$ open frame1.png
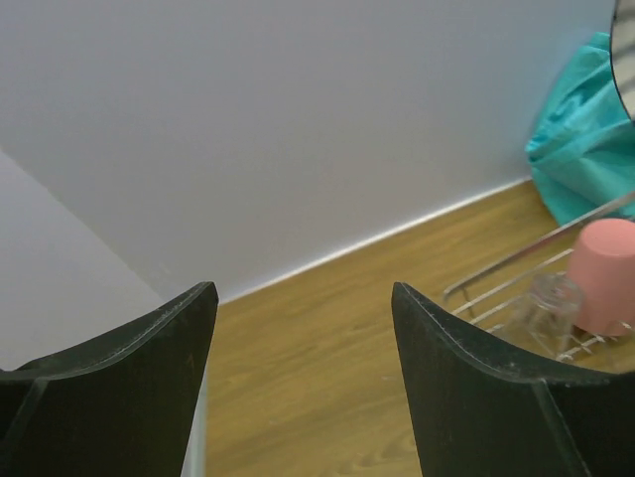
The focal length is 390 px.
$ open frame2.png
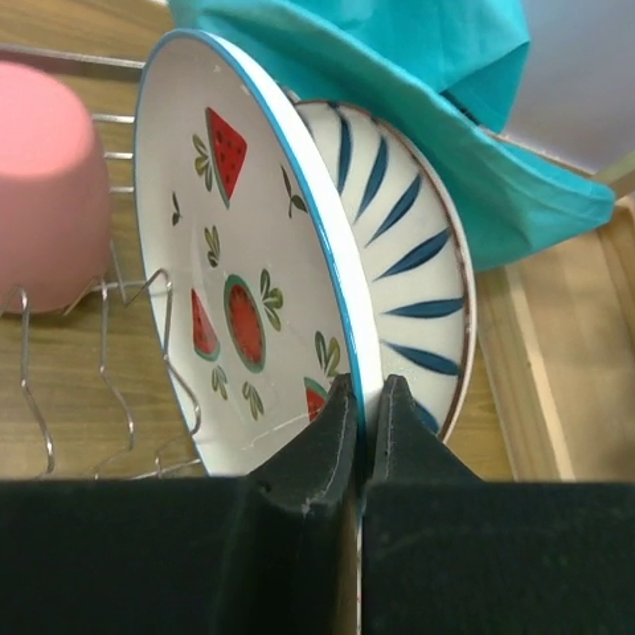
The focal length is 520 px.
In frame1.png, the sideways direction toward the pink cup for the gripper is right.
